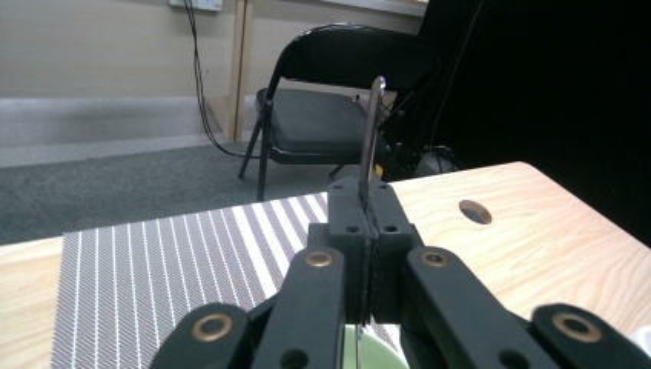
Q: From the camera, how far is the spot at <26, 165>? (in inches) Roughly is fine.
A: around 46 inches
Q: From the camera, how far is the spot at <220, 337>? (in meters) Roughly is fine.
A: around 0.05 meters
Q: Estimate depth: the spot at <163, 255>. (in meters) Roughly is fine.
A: around 0.30 meters
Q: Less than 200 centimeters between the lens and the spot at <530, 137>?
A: yes
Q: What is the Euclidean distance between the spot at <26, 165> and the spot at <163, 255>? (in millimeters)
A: around 1263 millimeters
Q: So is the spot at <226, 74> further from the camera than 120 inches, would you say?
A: no
